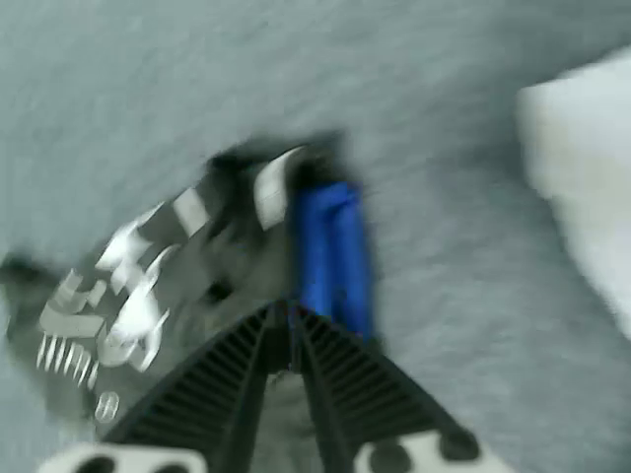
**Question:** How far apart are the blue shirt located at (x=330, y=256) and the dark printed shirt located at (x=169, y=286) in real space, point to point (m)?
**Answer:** approximately 0.083 meters

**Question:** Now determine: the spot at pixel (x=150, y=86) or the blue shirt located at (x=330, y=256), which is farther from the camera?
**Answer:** the spot at pixel (x=150, y=86)

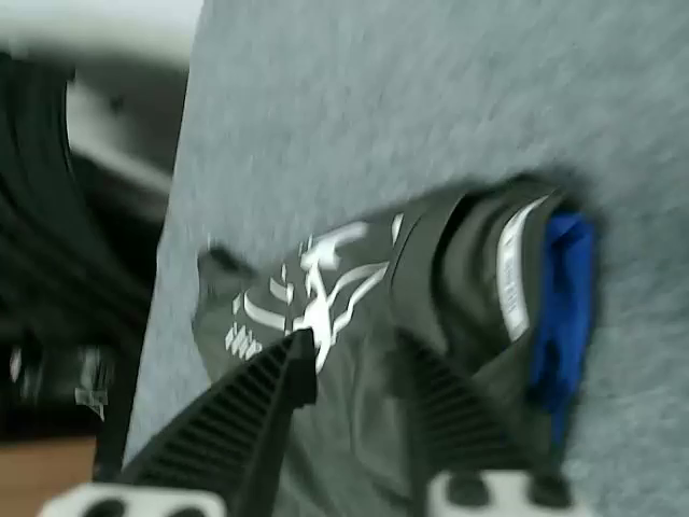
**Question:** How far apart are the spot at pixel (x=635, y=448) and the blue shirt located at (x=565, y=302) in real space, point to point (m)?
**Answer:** approximately 0.076 meters

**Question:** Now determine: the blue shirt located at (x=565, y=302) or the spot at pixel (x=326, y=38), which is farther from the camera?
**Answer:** the spot at pixel (x=326, y=38)

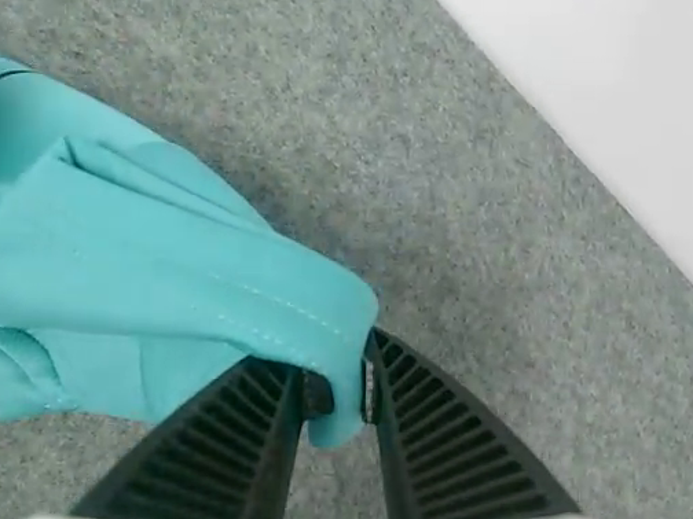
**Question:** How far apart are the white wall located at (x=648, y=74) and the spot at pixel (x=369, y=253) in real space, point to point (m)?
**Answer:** approximately 0.205 meters

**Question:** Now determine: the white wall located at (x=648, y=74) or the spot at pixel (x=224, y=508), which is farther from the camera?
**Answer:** the white wall located at (x=648, y=74)

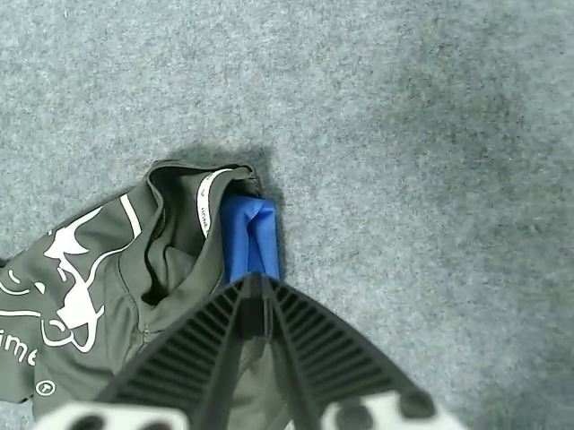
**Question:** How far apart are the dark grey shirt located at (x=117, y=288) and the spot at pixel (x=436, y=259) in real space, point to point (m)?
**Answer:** approximately 0.200 meters

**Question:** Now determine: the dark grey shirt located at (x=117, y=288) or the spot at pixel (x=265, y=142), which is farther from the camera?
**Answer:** the spot at pixel (x=265, y=142)

